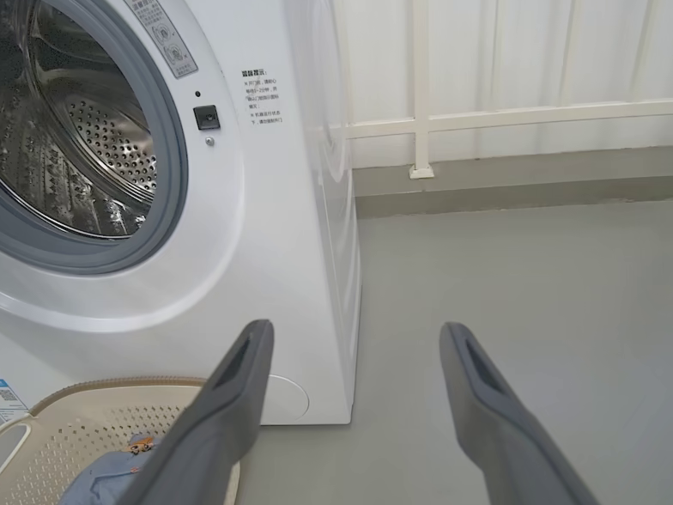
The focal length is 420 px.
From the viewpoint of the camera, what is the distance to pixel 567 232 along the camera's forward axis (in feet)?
3.269

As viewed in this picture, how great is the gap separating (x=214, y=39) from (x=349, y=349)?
0.427 m

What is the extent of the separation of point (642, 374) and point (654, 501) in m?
0.205

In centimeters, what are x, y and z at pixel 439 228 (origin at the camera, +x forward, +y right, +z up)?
(108.7, 26.2, 6.0)

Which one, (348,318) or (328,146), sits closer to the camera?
(328,146)

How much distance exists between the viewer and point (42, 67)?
1.933 ft

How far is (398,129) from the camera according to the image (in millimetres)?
1112

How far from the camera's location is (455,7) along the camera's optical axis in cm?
103.0

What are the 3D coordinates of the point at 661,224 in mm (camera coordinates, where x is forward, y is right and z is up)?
(971, 754, 65)

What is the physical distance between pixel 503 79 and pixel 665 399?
84.4cm

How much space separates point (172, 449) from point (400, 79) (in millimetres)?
1158

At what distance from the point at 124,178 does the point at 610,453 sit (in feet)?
2.520

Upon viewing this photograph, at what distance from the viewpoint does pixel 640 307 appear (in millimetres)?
735

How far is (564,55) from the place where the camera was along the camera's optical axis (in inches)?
41.27

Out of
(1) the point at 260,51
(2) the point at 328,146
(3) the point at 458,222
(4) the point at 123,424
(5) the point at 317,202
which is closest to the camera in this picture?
(1) the point at 260,51

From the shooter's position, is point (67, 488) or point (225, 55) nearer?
point (225, 55)

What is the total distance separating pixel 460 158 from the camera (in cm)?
128.3

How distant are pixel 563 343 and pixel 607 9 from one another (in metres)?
0.836

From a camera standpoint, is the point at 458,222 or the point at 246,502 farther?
the point at 458,222

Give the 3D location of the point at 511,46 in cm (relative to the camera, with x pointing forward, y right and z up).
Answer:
(106.3, 43.5, 51.3)

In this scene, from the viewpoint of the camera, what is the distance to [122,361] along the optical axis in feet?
1.802

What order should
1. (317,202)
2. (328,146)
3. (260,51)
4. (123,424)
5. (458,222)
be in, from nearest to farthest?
1. (260,51)
2. (317,202)
3. (328,146)
4. (123,424)
5. (458,222)

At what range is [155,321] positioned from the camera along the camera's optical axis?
0.512 metres
